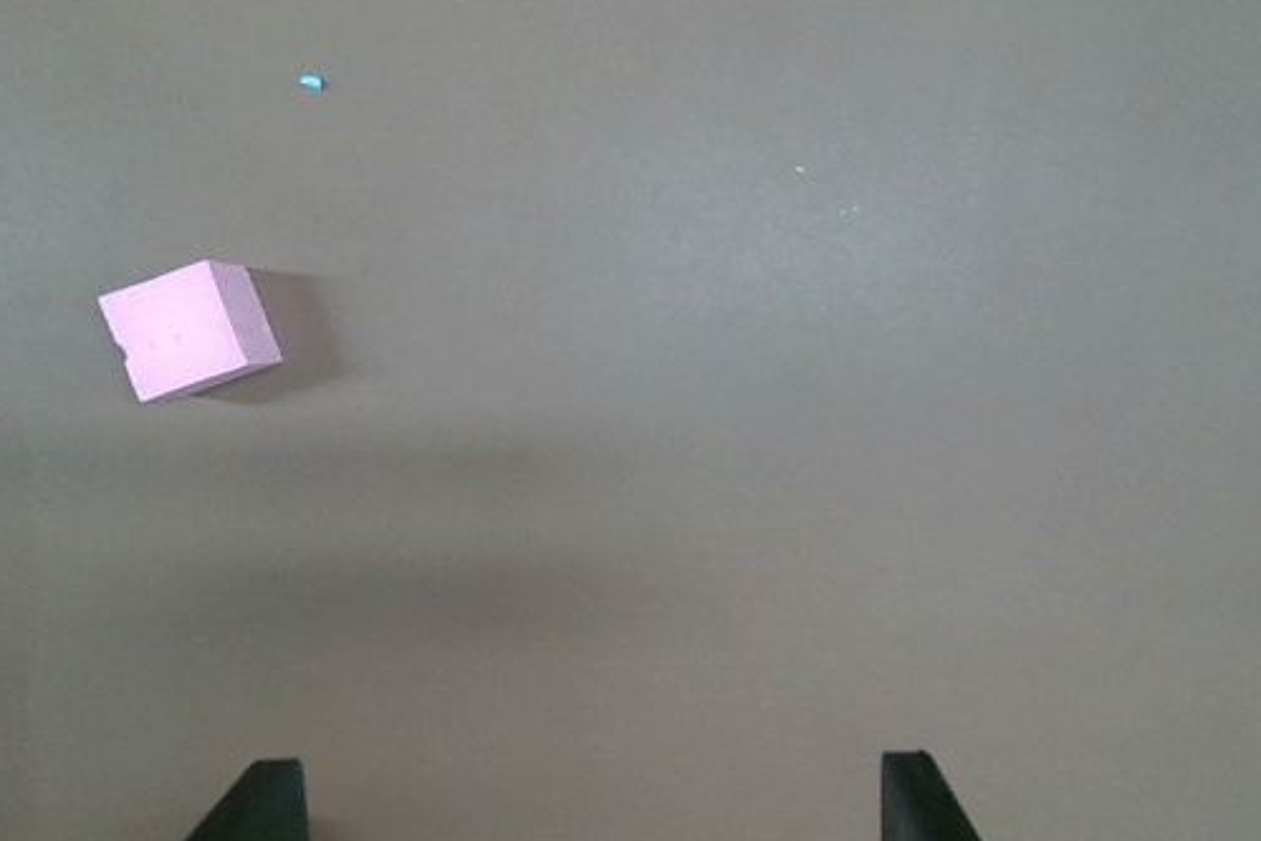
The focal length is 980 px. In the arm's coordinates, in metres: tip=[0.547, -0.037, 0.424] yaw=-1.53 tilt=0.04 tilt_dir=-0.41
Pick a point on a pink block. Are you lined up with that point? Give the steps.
Pink block: at (190, 329)
Where the gripper would land: (625, 450)
Offset right in the picture ≈ -0.229 m
Offset up in the picture ≈ 0.075 m
Picture right, in the arm's axes = (cos(yaw), sin(yaw)) = (cos(-1.53), sin(-1.53)) = (0.041, -0.999)
Picture up, in the arm's axes = (-sin(yaw), cos(yaw)) = (0.999, 0.041)
Move = offset right × picture right + offset up × picture up = -0.229 × (0.041, -0.999) + 0.075 × (0.999, 0.041) = (0.066, 0.232) m
Target = tip + move = (0.547, -0.037) + (0.066, 0.232) = (0.613, 0.195) m
Length of the move = √(0.066² + 0.232²) = 0.241 m
Lined up (within 0.02 m)? 0.241 ≥ 0.02, so no
